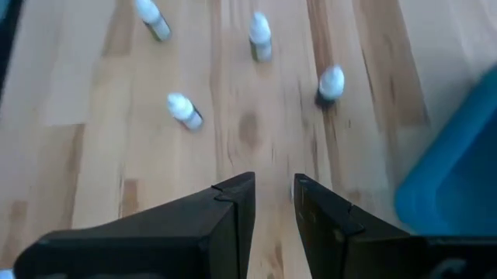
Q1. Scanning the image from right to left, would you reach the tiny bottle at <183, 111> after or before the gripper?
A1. after

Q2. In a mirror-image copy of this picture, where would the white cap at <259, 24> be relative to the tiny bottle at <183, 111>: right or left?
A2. left

